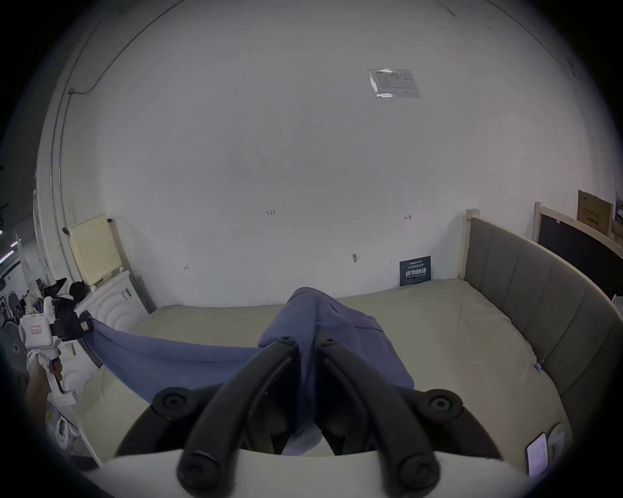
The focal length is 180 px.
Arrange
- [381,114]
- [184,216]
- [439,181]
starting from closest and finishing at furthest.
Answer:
[381,114], [439,181], [184,216]

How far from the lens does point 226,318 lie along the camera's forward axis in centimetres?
87.2

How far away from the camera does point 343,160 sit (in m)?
0.702

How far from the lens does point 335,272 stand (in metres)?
0.875

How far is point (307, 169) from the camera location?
72.6 cm

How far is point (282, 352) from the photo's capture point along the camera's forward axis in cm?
7.9

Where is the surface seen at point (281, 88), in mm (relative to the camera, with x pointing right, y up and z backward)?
(-131, 706, -601)

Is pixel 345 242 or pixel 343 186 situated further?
pixel 345 242

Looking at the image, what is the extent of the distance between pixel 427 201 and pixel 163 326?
159.4 cm

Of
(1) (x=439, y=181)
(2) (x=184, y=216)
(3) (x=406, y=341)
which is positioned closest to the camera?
(3) (x=406, y=341)

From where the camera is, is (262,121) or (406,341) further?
(262,121)

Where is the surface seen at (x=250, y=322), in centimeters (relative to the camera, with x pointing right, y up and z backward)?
(-29.6, -35.3, -81.1)

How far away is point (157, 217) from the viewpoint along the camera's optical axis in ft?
2.835

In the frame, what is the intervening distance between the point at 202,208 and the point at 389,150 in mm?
920

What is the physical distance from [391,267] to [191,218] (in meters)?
1.063

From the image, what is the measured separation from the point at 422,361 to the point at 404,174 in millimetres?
720

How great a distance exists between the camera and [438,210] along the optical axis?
72.3 cm

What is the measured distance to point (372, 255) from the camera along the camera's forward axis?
83.2cm

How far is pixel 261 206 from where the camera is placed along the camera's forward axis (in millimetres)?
797

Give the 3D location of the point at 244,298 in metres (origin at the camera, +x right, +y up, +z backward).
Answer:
(-0.377, -0.280, -0.974)

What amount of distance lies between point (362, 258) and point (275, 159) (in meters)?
0.596

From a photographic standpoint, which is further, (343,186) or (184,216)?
(184,216)

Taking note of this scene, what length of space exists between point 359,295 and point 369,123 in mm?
792
